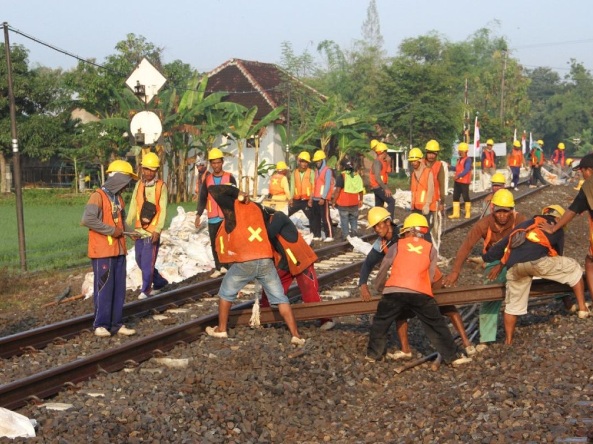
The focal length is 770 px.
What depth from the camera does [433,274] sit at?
775cm

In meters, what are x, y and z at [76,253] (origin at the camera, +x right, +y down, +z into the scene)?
(-4.72, 0.68, 16.56)

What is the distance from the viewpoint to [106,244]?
8.52 meters

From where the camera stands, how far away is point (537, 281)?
326 inches

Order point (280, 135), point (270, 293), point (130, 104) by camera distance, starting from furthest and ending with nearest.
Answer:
point (280, 135), point (130, 104), point (270, 293)

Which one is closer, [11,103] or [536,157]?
[11,103]

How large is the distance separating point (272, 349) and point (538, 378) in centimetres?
266

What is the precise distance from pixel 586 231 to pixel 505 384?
13.4 metres

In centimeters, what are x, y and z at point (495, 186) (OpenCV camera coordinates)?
(292, -52, 1132)

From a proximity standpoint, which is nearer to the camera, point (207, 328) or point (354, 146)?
point (207, 328)

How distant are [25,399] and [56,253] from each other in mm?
10419

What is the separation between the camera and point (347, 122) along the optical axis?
3144 centimetres

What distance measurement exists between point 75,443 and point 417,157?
875 cm

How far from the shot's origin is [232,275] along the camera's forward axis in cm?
822

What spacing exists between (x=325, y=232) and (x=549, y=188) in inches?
728

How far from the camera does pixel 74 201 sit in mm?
32403

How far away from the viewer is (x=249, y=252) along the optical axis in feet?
26.6

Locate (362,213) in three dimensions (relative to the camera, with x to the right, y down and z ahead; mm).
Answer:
(1925, -253, 22610)

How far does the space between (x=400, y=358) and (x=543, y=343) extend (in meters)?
1.45

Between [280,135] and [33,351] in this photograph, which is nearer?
[33,351]

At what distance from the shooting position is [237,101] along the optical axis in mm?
41186

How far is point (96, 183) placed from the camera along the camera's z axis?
40.1 meters

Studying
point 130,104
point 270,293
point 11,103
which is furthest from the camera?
point 130,104
